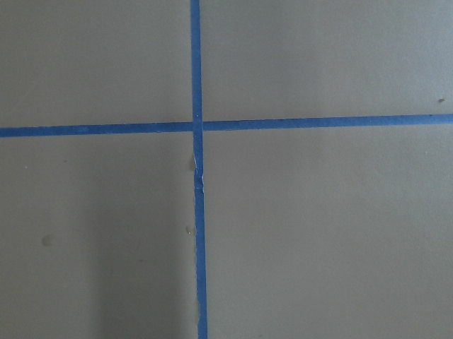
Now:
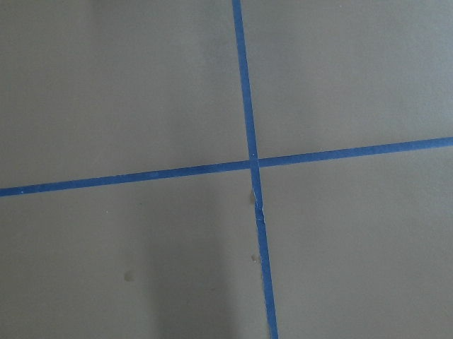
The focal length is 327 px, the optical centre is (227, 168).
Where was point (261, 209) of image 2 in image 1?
[201, 177]
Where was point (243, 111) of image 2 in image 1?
[190, 65]
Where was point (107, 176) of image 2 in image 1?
[28, 127]
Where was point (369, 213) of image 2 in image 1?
[315, 190]
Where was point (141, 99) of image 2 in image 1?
[73, 40]
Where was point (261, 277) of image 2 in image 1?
[194, 251]
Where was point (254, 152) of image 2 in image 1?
[198, 114]
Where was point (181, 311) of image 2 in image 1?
[104, 281]
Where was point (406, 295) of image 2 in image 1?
[345, 278]
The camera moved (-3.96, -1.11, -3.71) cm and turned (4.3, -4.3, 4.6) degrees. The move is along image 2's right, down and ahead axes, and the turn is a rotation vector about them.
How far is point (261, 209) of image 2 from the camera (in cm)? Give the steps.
In image 1: (201, 177)
Lens distortion: small
With the camera's turn undone = (201, 177) rotated by (-4.3, 4.3, -4.6) degrees = (227, 203)
Parallax in x = 227 - 261 = -34 px
Pixels from centre = 227 - 227 = 0 px
Depth = (focal length * move right - pixels from centre * move ahead) / parallax = (327 * (-3.96) - 0 * (-3.71)) / (-34) = (-1294.92 - 0) / (-34) = -1294.92 / (-34) = 38.1 cm
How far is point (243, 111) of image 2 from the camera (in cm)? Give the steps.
In image 1: (190, 65)
Lens distortion: small
With the camera's turn undone = (190, 65) rotated by (-4.3, 4.3, -4.6) degrees = (208, 94)
Parallax in x = 208 - 243 = -35 px
Pixels from centre = 208 - 227 = -19 px
Depth = (focal length * move right - pixels from centre * move ahead) / parallax = (327 * (-3.96) - (-19) * (-3.71)) / (-35) = (-1294.92 - 70.49) / (-35) = -1365.41 / (-35) = 39.0 cm
